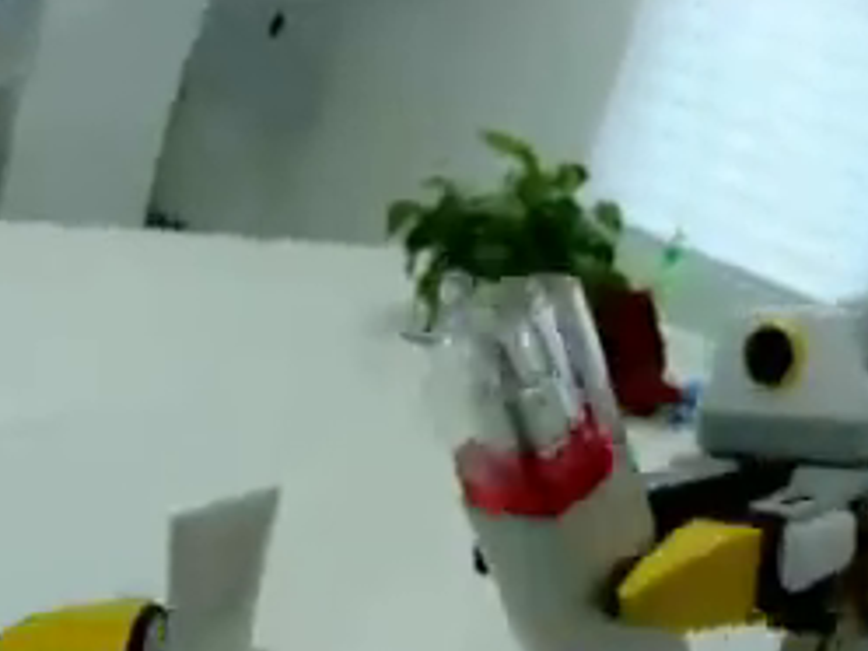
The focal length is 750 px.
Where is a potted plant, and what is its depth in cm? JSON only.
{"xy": [526, 225], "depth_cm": 109.3}
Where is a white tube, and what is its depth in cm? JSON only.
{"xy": [215, 547], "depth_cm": 26.2}
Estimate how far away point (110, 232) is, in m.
1.145
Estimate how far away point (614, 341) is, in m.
1.207
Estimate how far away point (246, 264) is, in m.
1.271
